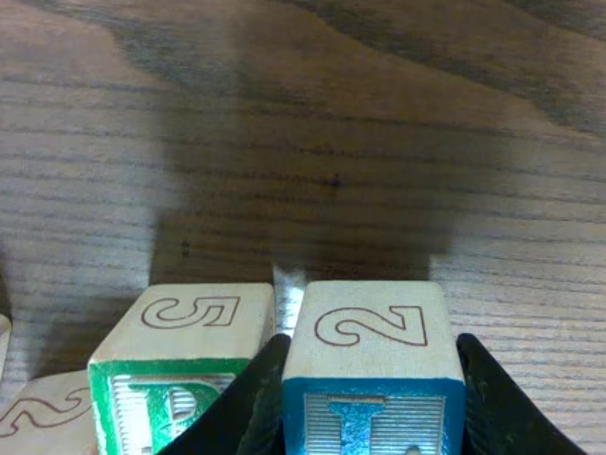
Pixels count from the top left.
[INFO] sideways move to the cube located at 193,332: Left by 3 cm
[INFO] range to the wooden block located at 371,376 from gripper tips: 2 cm
